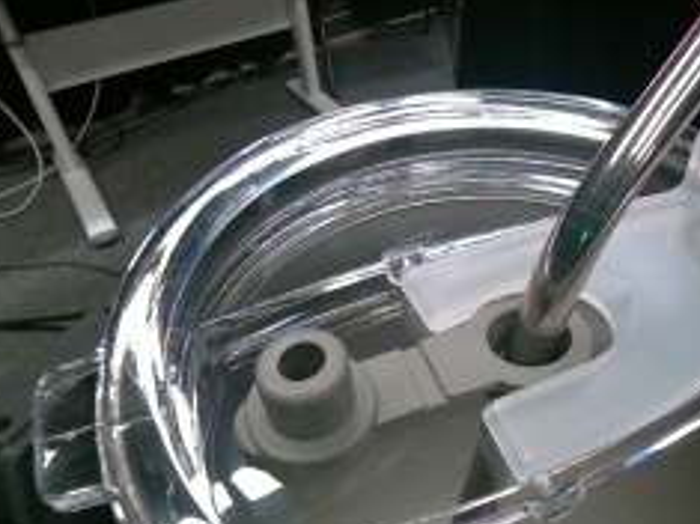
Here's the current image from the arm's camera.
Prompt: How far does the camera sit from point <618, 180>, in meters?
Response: 0.066 meters from the camera.

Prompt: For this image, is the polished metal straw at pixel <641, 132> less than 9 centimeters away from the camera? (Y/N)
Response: Y

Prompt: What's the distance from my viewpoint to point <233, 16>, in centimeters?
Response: Somewhere near 198.9 centimeters.

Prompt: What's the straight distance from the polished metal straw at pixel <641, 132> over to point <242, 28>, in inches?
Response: Estimated: 82.7 inches.

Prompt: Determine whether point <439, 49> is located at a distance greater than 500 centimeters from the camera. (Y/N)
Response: N

